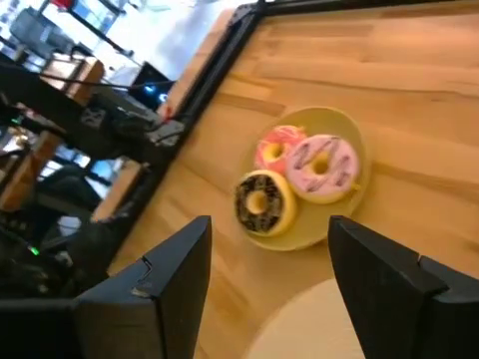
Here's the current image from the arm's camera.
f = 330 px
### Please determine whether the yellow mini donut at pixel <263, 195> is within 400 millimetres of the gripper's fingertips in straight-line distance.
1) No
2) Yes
2)

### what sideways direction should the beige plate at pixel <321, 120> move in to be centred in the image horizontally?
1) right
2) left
2)

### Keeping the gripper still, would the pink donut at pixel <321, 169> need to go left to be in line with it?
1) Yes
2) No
1)

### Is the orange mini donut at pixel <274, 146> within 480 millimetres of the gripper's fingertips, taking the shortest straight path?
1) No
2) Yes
2)

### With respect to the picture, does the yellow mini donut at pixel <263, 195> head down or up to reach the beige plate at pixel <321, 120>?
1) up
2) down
1)

